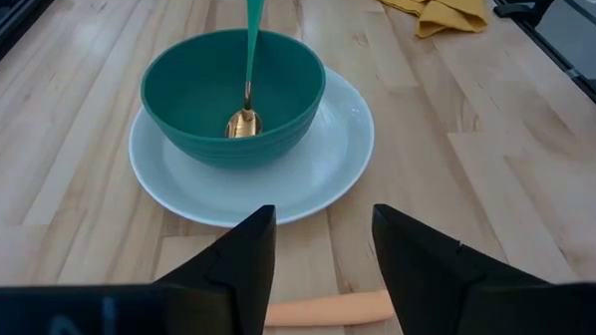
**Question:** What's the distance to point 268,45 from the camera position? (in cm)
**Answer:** About 31.4 cm

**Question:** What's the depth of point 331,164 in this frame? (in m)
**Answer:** About 0.301 m

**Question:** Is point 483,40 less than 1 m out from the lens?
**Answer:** Yes

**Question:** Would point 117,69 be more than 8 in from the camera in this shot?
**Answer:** Yes

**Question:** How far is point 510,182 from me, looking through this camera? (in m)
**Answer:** About 0.302 m

